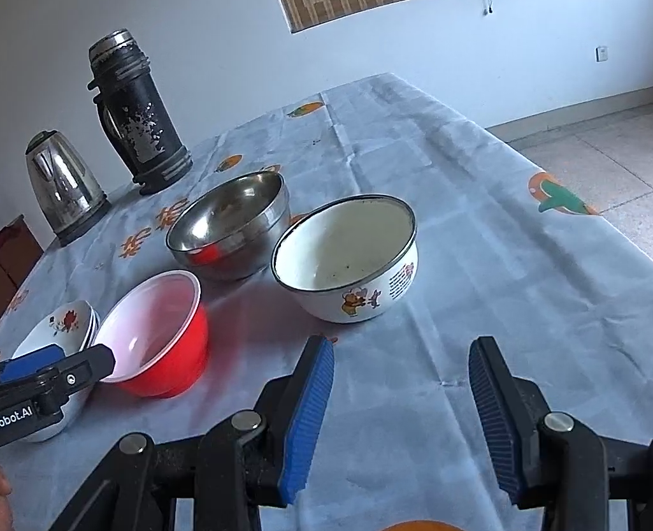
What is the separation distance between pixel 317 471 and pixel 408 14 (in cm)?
203.9

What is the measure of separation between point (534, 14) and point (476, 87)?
0.570 meters

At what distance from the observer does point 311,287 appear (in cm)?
31.2

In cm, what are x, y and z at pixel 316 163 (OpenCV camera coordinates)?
(-1.6, -13.8, 52.4)

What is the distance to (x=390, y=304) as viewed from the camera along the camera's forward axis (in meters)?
0.258

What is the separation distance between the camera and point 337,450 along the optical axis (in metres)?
0.204

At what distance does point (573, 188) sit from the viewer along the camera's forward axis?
1.530 m

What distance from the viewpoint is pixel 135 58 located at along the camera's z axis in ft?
2.000

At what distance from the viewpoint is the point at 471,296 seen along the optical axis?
0.252 meters

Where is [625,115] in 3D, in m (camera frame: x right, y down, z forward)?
(1.898, -0.974, 1.850)

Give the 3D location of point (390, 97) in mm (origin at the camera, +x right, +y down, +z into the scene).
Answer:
(109, -305, 659)

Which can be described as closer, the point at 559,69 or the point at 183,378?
the point at 183,378

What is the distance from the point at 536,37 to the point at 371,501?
234.8cm

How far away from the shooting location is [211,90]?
5.983 feet

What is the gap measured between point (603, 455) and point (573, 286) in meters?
0.197

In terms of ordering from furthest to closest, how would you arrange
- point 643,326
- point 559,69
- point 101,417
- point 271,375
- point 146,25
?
point 559,69
point 146,25
point 101,417
point 271,375
point 643,326

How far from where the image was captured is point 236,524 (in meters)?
0.055

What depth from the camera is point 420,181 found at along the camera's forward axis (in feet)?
1.279

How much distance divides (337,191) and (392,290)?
0.218 m

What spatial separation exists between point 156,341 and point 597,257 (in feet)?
1.210

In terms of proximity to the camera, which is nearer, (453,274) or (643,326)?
(643,326)

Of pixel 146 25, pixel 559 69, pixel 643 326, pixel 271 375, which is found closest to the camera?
pixel 643 326

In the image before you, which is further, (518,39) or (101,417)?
(518,39)
